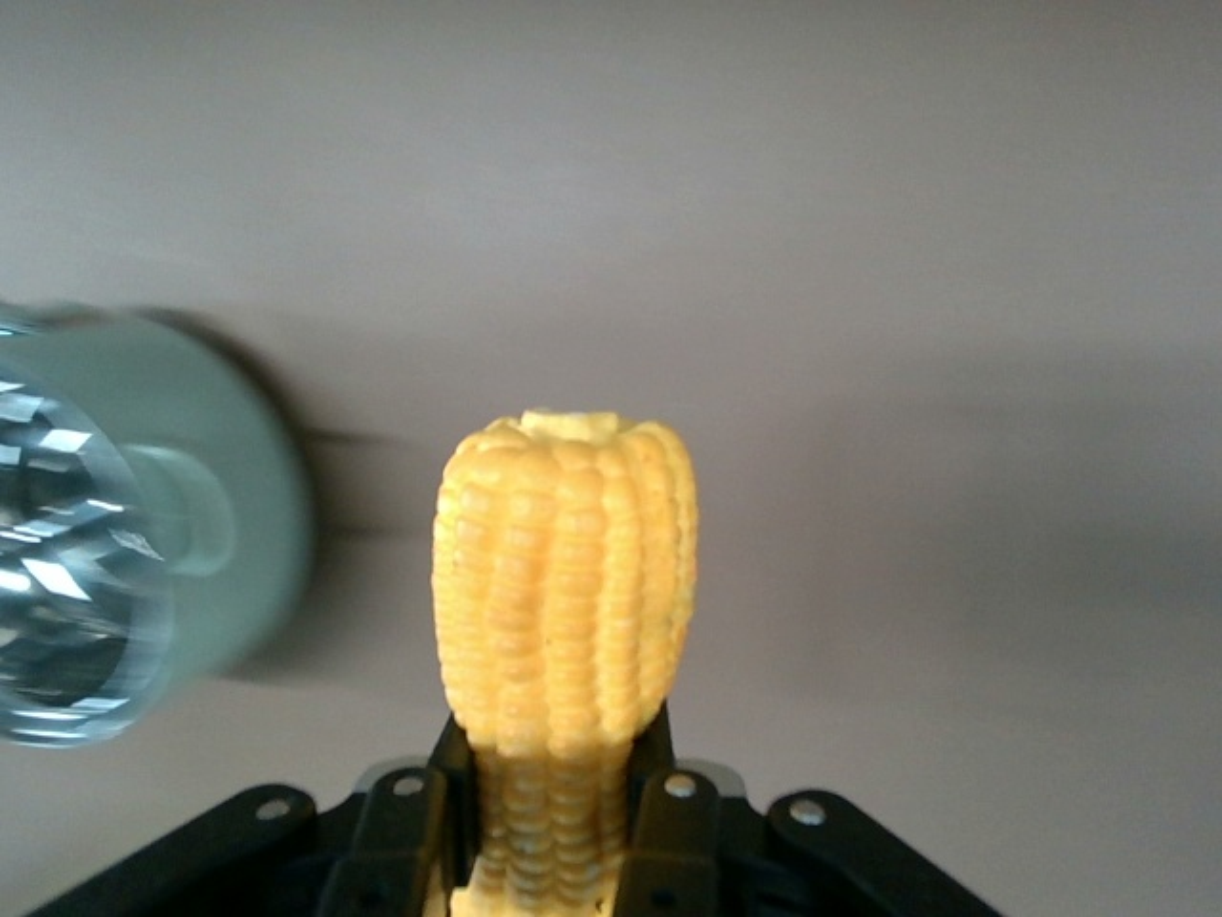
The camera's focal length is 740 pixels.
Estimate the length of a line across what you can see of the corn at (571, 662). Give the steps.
Physical size ≈ 4.4 cm
Endpoints: (442, 662), (676, 662)
Size in pixels = 676 - 442 = 234 px
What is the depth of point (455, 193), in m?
0.423
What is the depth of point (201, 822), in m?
0.107
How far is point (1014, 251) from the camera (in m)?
0.361
